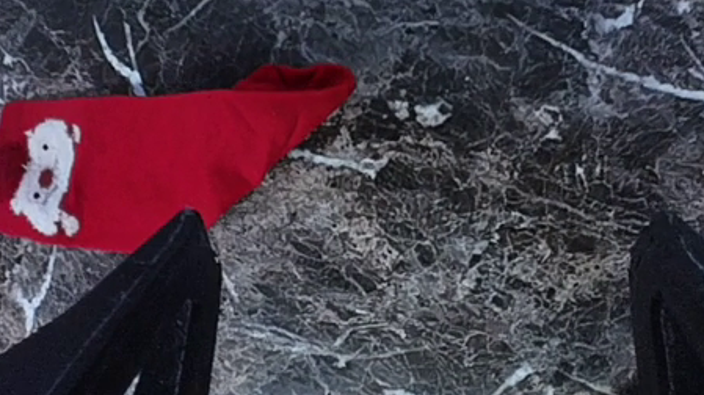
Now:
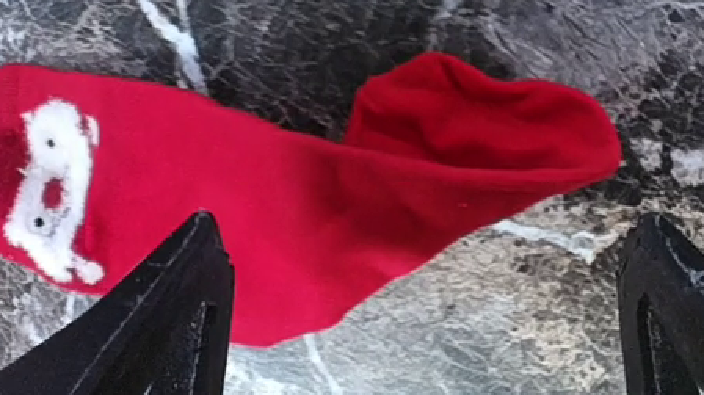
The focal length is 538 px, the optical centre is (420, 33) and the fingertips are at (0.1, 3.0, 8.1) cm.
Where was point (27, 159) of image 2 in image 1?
[27, 160]
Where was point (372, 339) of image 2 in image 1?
[249, 243]
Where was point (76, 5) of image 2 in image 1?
[63, 61]
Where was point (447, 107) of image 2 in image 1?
[274, 87]
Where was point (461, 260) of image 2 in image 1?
[296, 183]
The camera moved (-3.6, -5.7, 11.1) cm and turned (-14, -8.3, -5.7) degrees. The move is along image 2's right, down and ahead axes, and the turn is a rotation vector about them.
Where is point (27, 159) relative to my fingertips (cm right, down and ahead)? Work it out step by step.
Same point in image 1: (27, 160)
Lens distortion: large, but it mostly cancels out here
Corrected for the turn = (27, 160) rotated by (14, 8.3, 5.7) degrees = (138, -10)
Parallax in y = -10 - 159 = -169 px
Pixels from centre = -10 - 33 = -43 px
Depth = (focal length * move down - pixels from centre * move ahead) / parallax = (538 * (-5.7) - (-43) * 11.1) / (-169) = (-3066.6 - (-477.3)) / (-169) = -2589.3 / (-169) = 15.3 cm
Right of the camera ~ -14.0 cm
Down from the camera ~ 4.5 cm
From the fingertips = (right, down, depth) - fingertips = (-14.0, 4.5, 15.3) - (0.1, 3.0, 8.1) = (-14.1, 1.5, 7.2) cm
Between the fingers? no
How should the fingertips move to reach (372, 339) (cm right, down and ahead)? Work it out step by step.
Same point in image 1: (249, 243)
Lens distortion: large, but it mostly cancels out here
Corrected for the turn = (249, 243) rotated by (14, 8.3, 5.7) degrees = (327, 85)
Parallax in y = 85 - 339 = -254 px
Pixels from centre = 85 - 33 = 52 px
Depth = (focal length * move down - pixels from centre * move ahead) / parallax = (538 * (-5.7) - 52 * 11.1) / (-254) = (-3066.6 - 577.2) / (-254) = -3643.8 / (-254) = 14.3 cm
Right of the camera ~ -1.4 cm
Down from the camera ~ 9.1 cm
From the fingertips = (right, down, depth) - fingertips = (-1.4, 9.1, 14.3) - (0.1, 3.0, 8.1) = (-1.5, 6.1, 6.2) cm
Between the fingers? no
